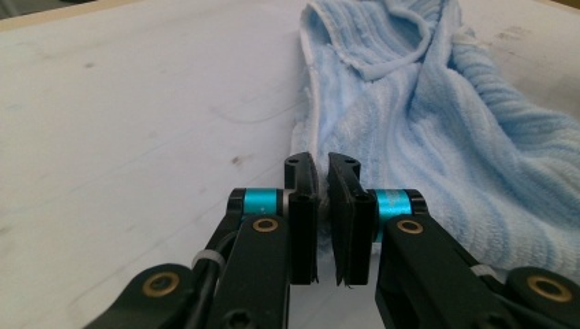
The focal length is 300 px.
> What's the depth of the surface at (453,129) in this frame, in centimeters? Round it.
18 cm
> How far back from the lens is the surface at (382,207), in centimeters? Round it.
8 cm
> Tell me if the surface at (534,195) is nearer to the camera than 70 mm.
no
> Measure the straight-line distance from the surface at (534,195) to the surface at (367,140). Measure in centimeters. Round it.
9 cm
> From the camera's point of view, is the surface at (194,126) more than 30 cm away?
no
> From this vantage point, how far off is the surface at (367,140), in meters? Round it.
0.17 m
